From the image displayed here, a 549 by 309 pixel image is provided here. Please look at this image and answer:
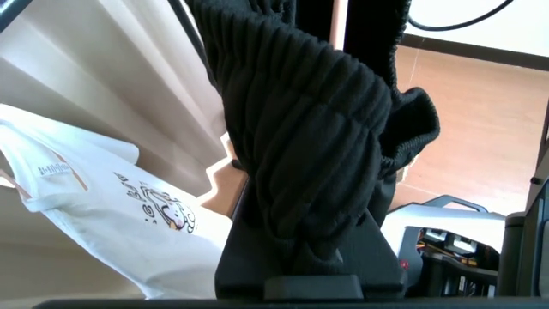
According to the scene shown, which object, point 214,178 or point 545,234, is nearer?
point 545,234

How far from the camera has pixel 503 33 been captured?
1.300 metres

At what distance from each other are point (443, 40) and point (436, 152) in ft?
2.008

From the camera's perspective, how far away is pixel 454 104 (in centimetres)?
140.4

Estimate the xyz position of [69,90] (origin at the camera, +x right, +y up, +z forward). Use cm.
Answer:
(-47.5, 14.6, 63.8)

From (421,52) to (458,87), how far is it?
290mm

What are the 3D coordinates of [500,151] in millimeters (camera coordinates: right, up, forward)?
(1045, 9, 1267)

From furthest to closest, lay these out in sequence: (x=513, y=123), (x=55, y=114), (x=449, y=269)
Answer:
(x=513, y=123), (x=449, y=269), (x=55, y=114)

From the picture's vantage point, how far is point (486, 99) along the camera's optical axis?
1.374 metres

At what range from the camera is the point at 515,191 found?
1188 mm

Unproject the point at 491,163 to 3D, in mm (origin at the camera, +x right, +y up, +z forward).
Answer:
(992, -46, 1255)

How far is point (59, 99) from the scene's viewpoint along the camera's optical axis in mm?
606

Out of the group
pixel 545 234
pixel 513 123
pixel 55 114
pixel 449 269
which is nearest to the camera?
pixel 545 234

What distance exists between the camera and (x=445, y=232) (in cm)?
101.8

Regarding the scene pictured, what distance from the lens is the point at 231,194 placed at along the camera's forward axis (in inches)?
56.38

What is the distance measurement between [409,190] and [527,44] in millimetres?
883

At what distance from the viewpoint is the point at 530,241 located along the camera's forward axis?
1.231ft

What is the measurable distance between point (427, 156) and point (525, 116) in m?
0.487

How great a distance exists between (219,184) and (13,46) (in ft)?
3.417

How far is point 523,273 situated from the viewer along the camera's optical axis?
0.374 metres

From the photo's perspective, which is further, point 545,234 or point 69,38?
point 69,38

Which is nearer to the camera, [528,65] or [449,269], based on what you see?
[449,269]

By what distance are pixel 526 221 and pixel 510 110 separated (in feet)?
4.081
